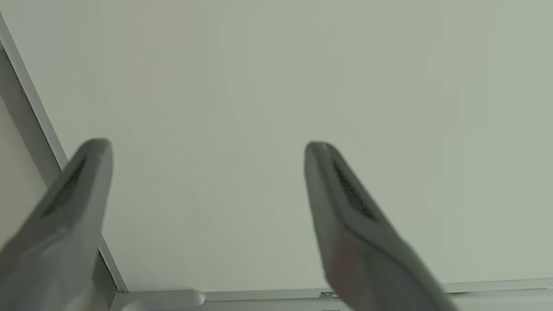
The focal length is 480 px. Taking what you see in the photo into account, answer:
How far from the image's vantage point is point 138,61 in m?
0.66

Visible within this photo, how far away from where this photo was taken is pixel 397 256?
0.272 ft

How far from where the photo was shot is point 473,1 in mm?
611

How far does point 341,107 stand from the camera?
706 mm

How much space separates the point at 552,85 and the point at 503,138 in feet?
0.31

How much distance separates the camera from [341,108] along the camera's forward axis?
706 mm

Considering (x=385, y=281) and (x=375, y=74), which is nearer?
(x=385, y=281)

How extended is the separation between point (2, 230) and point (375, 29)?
0.62 m

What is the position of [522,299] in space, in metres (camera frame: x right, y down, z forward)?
(0.427, 0.253, 0.935)

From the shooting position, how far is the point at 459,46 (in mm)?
649

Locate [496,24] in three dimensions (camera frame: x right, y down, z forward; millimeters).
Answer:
(266, -162, 628)

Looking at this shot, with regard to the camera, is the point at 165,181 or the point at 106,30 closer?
the point at 106,30

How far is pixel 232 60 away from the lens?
661 mm

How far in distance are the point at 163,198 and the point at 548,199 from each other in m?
0.60

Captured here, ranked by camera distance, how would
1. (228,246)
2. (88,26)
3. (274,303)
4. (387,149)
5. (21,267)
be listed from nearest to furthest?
(21,267)
(88,26)
(387,149)
(228,246)
(274,303)

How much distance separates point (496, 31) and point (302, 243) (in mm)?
445

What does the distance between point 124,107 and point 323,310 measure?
55.7cm

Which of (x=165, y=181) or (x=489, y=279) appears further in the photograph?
(x=489, y=279)

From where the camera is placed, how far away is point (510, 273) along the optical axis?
2.962 feet

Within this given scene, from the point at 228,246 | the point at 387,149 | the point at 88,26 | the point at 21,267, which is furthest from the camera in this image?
the point at 228,246

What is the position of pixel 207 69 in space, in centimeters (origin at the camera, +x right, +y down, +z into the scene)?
(-9.6, -12.2, 66.8)

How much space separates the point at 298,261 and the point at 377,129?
30.3 centimetres

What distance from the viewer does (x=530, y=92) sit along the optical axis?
68.5 centimetres
